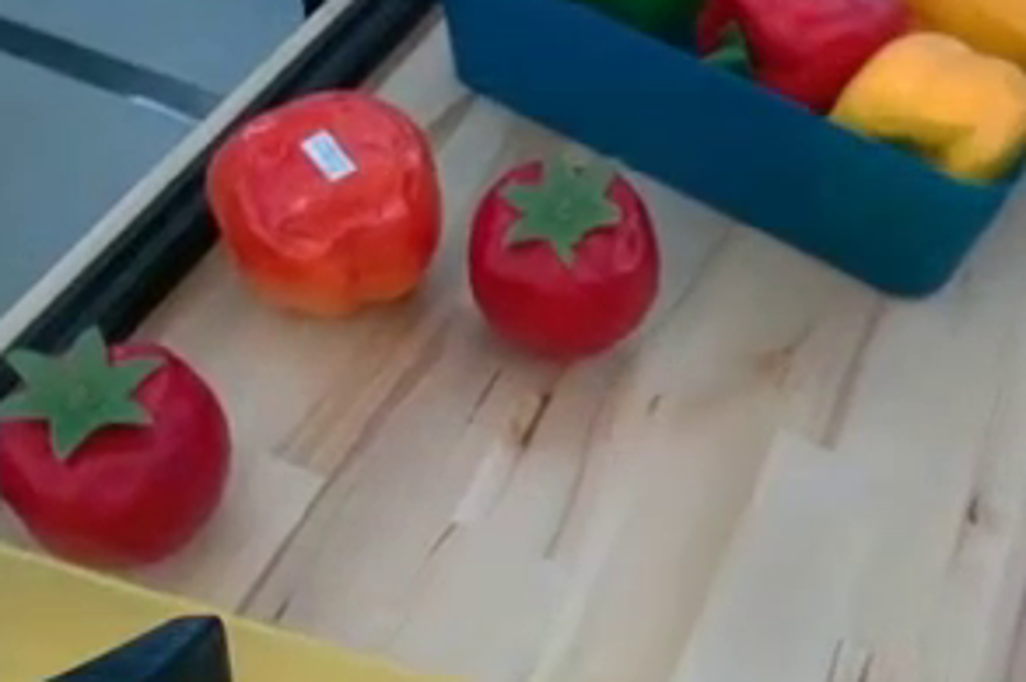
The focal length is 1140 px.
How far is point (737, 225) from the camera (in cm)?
46.8
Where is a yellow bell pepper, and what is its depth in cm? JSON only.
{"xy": [943, 99], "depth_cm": 41.3}
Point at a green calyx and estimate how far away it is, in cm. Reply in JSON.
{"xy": [82, 382], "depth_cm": 32.0}
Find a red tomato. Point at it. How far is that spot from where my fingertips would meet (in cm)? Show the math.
Where the fingertips would meet: at (645, 674), depth ≈ 11.0 cm
Red tomato: at (565, 253), depth ≈ 36.9 cm
Forward = object depth - fingertip depth = 36.9 - 11.0 = 25.9 cm
Right of the fingertips ≈ -0.2 cm
Down from the fingertips ≈ -9.1 cm
Distance = √(forward² + right² + down²) = √(25.9² + (-0.2)² + (-9.1)²) = 27.5 cm
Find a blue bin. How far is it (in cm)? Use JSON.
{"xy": [835, 190], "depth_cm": 42.7}
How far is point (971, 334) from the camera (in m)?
0.444
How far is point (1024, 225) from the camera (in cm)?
48.0
